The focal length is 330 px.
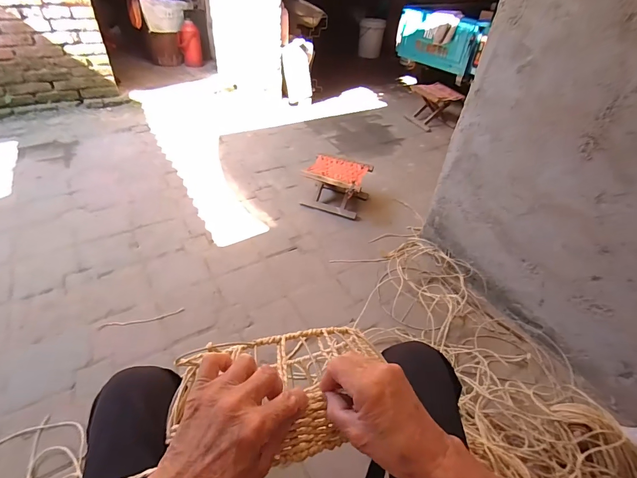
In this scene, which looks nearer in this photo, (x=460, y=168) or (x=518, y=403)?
(x=518, y=403)

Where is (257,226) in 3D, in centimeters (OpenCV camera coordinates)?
(-27.7, -5.7, 152.1)

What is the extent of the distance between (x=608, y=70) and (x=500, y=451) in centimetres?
89.6

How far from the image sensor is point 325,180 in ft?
4.98

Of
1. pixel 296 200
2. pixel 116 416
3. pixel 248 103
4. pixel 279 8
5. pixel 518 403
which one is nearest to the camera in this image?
pixel 116 416

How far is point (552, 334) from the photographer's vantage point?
1.12 meters

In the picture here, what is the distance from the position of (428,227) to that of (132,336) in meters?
1.17

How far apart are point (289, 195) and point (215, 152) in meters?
0.68

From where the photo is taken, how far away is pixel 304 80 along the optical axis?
8.809 feet

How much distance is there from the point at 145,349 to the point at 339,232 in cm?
87.3

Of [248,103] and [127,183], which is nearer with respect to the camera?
[127,183]

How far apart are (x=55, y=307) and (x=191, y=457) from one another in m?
1.17

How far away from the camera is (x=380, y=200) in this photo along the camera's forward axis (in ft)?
5.89

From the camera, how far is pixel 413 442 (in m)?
0.27

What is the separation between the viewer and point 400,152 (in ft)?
7.43

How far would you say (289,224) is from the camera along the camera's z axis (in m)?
1.55

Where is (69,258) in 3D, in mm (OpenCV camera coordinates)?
(-960, 76, 1285)

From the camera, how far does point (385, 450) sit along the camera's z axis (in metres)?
0.28

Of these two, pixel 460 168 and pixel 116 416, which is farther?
pixel 460 168

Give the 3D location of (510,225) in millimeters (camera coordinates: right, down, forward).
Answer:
(637, -45, 1106)

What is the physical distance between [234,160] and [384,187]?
0.91m

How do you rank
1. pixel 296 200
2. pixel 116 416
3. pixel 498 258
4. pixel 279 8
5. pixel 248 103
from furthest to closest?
pixel 248 103 > pixel 279 8 > pixel 296 200 > pixel 498 258 > pixel 116 416

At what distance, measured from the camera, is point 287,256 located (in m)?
1.39
